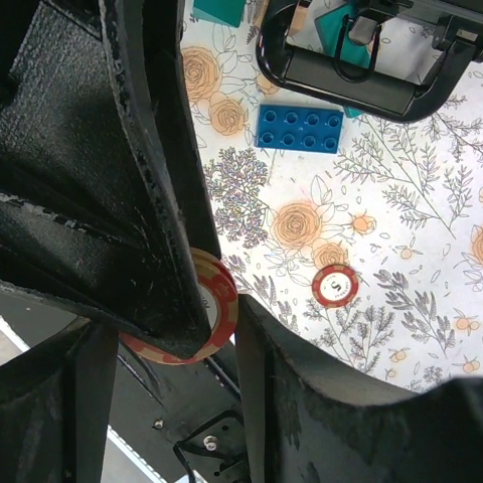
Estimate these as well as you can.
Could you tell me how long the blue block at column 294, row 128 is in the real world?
6 cm end to end.
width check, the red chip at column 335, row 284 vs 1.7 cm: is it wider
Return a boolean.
True
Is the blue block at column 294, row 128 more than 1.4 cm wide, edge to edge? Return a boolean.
True
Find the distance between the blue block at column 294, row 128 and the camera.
About 33 cm from the camera.
